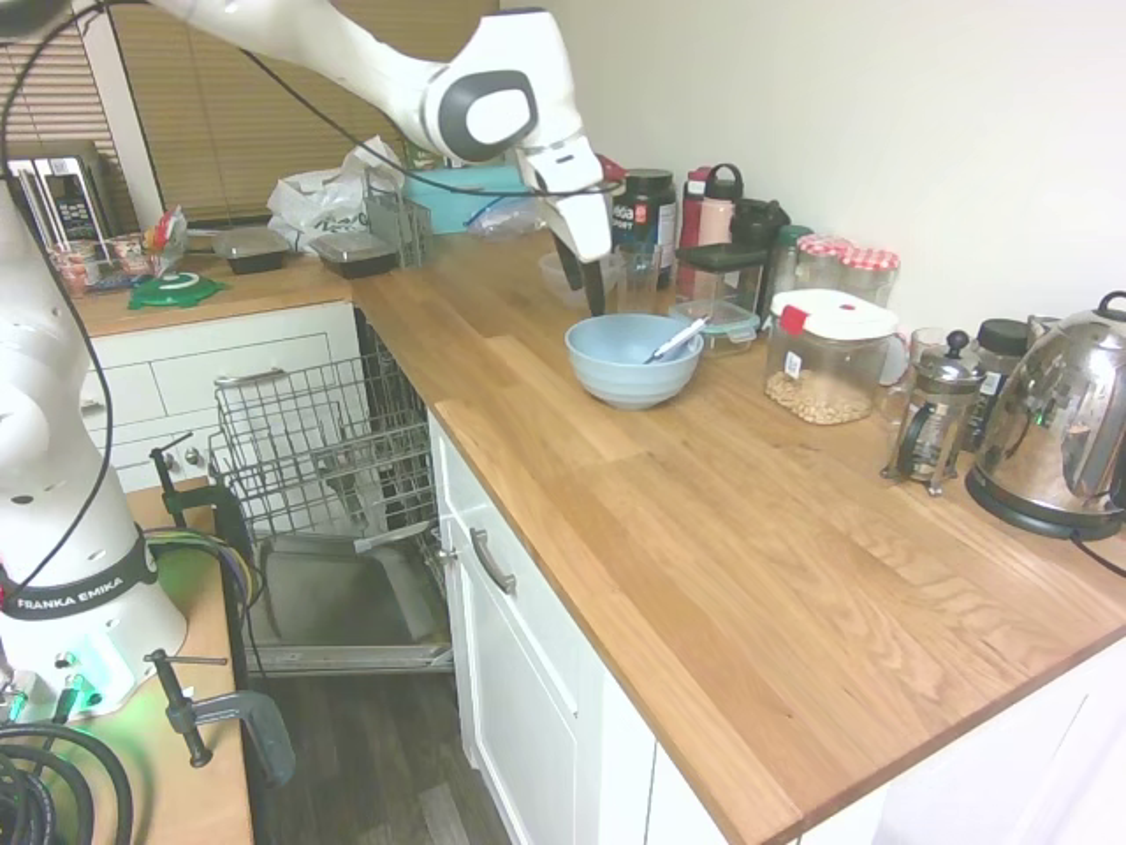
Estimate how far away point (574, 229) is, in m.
0.757
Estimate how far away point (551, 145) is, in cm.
75.4
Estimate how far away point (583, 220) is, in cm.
75.5
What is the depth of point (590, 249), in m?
0.772
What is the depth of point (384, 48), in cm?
73.0
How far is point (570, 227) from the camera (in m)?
0.758
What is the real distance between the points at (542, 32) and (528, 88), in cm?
5.7
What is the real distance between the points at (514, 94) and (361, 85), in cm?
17.2
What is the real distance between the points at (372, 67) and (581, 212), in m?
0.268
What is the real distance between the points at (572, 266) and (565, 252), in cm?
2.3
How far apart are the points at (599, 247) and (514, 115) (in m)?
0.165
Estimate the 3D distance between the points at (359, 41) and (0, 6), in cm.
33.0
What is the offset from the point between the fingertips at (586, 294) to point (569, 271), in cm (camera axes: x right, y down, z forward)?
-2.3, -3.5, 1.8
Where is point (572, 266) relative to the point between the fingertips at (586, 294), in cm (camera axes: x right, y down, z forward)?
-1.9, -4.1, 1.5
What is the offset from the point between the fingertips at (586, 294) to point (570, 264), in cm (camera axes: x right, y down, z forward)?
-2.1, -4.3, 1.3
